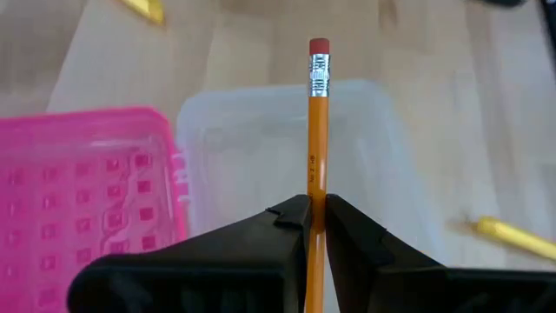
how far away is the spot at pixel (x=268, y=40) from the camera in this shot
About 22.4cm
The spot at pixel (x=307, y=56) or the spot at pixel (x=56, y=133), which one's closer?
The spot at pixel (x=56, y=133)
Next, the distance between the spot at pixel (x=56, y=133) and the spot at pixel (x=61, y=17).
About 10.2cm
What's the camera's distance to the spot at pixel (x=252, y=201)?
About 18.2cm
Which is nearest the camera out of the spot at pixel (x=61, y=17) and the spot at pixel (x=24, y=251)?
The spot at pixel (x=24, y=251)
